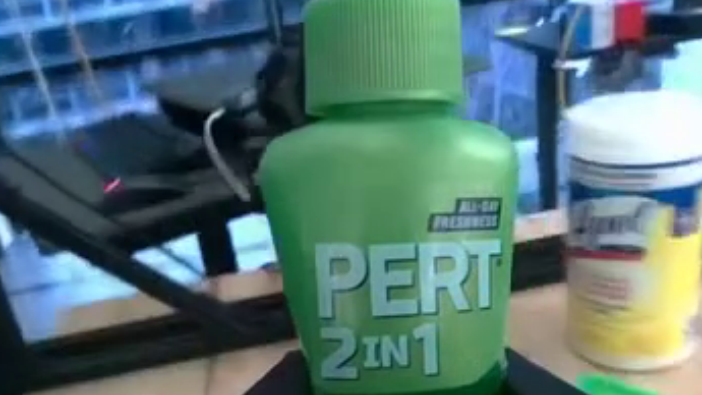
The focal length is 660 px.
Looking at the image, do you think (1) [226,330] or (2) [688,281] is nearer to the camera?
(2) [688,281]

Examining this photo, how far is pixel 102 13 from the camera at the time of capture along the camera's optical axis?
317.4cm

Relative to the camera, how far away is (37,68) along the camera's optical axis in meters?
3.210

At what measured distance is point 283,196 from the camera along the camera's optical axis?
87 mm

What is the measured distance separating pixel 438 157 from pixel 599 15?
7.563ft

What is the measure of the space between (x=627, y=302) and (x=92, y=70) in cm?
317.0

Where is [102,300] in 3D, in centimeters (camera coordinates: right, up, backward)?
(-29.4, -12.2, -77.0)

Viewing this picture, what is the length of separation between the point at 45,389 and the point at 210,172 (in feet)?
1.424

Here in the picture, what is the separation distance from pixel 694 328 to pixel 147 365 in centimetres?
51.3

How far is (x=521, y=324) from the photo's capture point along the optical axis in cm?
62.6

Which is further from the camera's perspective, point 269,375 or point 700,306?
point 700,306

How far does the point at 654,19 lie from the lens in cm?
229.5

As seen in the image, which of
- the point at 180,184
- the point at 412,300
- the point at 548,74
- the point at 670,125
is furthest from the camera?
the point at 548,74

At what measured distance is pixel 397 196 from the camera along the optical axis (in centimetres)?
8.2

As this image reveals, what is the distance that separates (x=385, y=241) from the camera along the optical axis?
0.082 meters

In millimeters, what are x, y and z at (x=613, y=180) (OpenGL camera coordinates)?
(194, 12, -493)

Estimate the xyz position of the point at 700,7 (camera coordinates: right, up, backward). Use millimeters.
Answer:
(1225, 661, -2389)

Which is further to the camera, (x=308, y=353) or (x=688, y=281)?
(x=688, y=281)

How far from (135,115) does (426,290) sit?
53.78 inches

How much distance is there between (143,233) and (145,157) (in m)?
0.205

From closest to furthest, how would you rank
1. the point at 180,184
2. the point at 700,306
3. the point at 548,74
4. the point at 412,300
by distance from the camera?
the point at 412,300 → the point at 700,306 → the point at 180,184 → the point at 548,74

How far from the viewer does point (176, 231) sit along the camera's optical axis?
2.995 ft

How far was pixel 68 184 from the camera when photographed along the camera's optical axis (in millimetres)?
982
